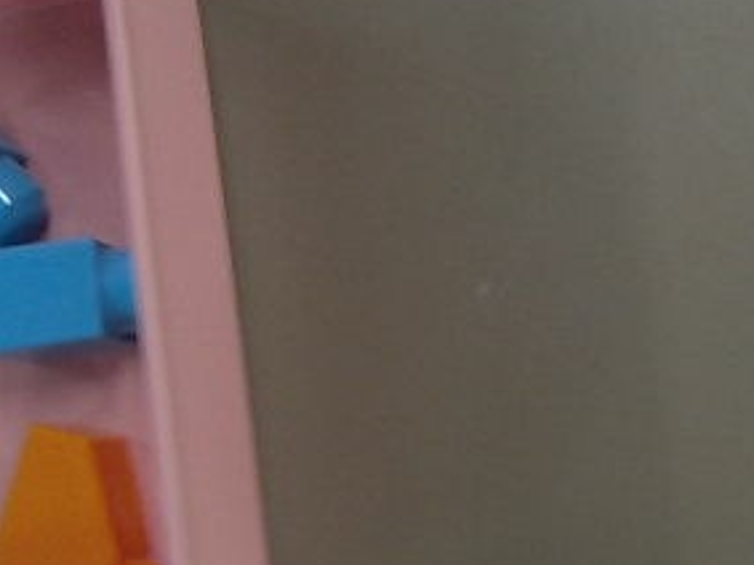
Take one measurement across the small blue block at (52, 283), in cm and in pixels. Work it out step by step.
Physical span ≈ 3.2 cm
Edge pixels: (47, 244), (61, 347)
Span in the image = √((61 − 47)² + (347 − 244)²) = 104 px
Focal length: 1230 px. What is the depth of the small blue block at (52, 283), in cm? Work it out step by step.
Distance from the camera = focal length × physical span / span in the image = 1230 × 3.2 / 104 = 37.8 cm
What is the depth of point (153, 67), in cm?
33.4
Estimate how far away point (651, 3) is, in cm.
40.9
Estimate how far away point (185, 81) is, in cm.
37.5
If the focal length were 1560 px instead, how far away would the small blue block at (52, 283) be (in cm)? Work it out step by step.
Distance from the camera = focal length × physical span / span in the image = 1560 × 3.2 / 104 = 48.0 cm
